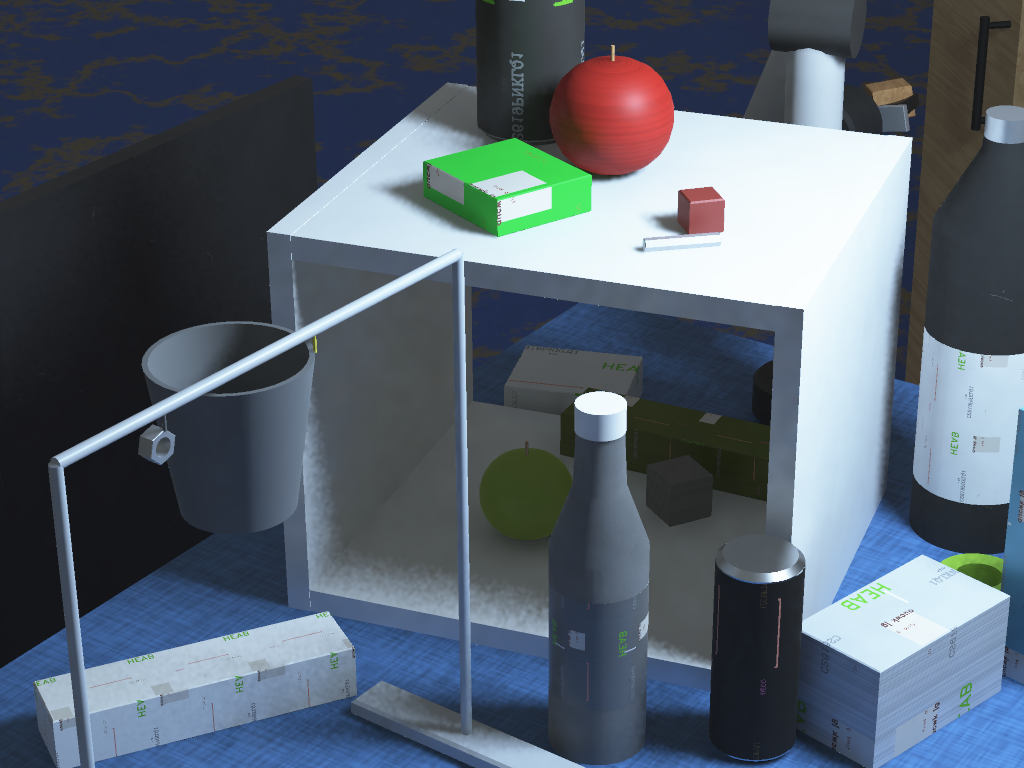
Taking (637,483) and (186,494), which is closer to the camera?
(186,494)

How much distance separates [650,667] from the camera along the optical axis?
1493mm

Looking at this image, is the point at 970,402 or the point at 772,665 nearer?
the point at 772,665

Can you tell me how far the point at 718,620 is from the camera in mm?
1384

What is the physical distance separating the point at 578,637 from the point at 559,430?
0.411m

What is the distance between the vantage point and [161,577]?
1.614 m

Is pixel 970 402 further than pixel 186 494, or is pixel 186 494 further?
pixel 970 402

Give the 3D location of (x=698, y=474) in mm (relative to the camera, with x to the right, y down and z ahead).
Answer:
(131, 64, 1636)

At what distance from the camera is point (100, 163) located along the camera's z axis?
1950 mm

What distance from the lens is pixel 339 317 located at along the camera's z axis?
1.208m

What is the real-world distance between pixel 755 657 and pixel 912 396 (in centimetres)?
53.1

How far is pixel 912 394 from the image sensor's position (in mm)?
1858

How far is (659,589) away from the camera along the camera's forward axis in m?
1.564

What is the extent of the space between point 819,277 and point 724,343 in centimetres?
55.9

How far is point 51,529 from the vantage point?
1.996 metres

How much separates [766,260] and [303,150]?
833 millimetres

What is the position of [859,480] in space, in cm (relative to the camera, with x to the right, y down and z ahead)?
(24.0, 6.7, 160.7)
